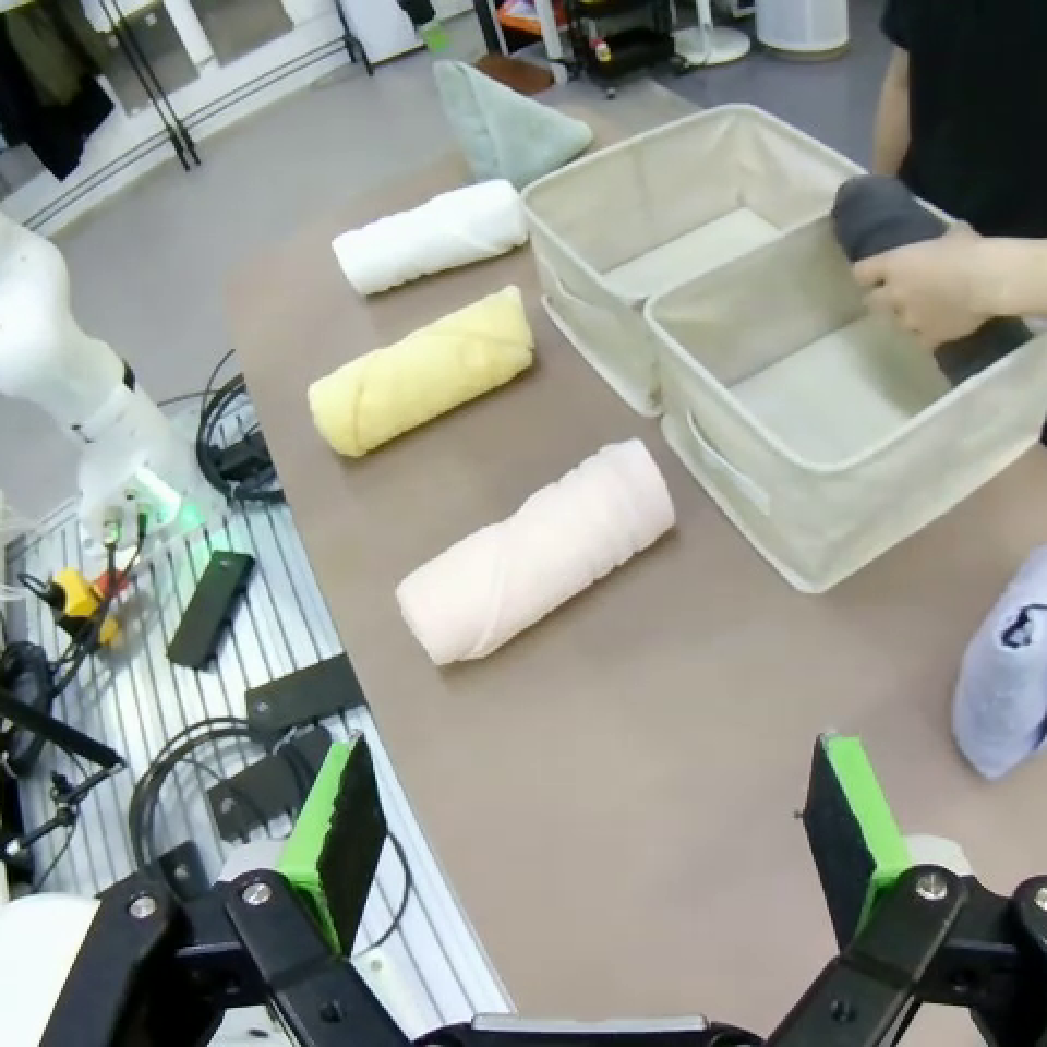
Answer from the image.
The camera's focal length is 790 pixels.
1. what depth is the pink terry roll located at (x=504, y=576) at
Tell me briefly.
Maybe 56.5 centimeters.
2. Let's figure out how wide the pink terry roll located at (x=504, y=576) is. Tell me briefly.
It measures about 7.3 centimeters.
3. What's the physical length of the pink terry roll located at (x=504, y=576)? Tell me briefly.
It comes to about 21.4 centimeters.
